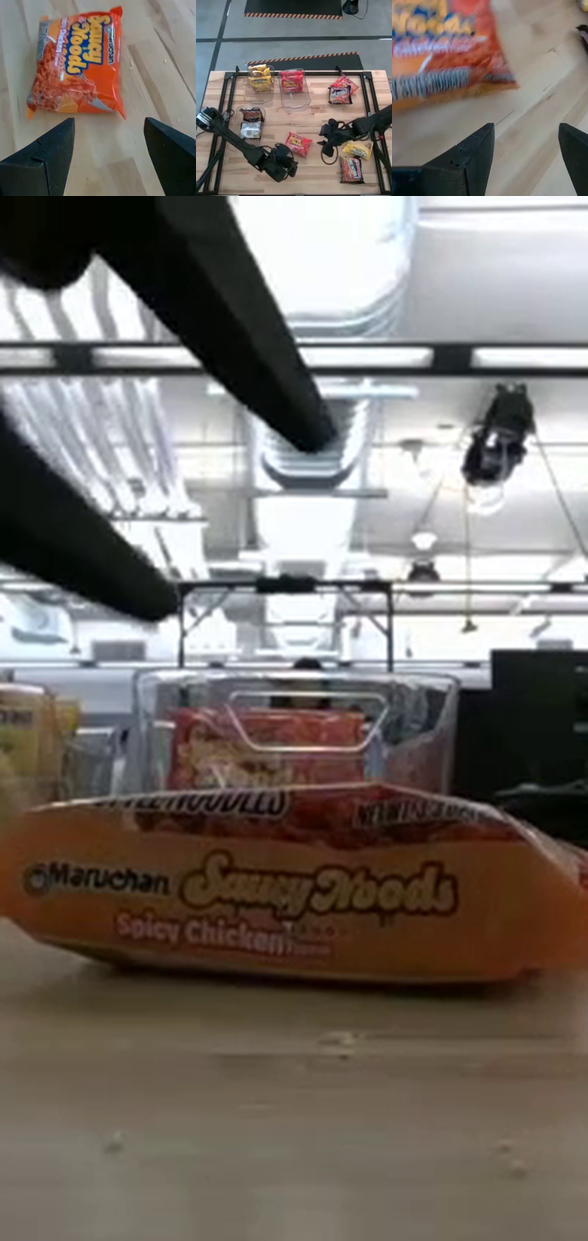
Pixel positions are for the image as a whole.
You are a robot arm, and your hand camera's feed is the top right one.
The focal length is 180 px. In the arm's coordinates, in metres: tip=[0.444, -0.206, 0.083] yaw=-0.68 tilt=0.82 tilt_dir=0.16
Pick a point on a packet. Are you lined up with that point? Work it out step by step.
Packet: pixel (417, 54)
Spot straight below the gripper: (474, 134)
Gap right in the image ~ -0.061 m
Gap up in the image ~ 0.052 m
Image right, in the arm's axes = (cos(yaw), sin(yaw)) = (cos(-0.68), sin(-0.68)) = (0.778, -0.629)
Image up, in the arm's axes = (-sin(yaw), cos(yaw)) = (0.629, 0.778)
Move = gap right * image right + gap up * image up = -0.061 * (0.778, -0.629) + 0.052 * (0.629, 0.778) = (-0.015, 0.079) m
Goal = tip + move = (0.444, -0.206) + (-0.015, 0.079) = (0.429, -0.127) m
Length of the move = sqrt((-0.015)**2 + 0.079**2) = 0.080 m
Lined up (within 0.02 m)? 0.080 >= 0.02, so no
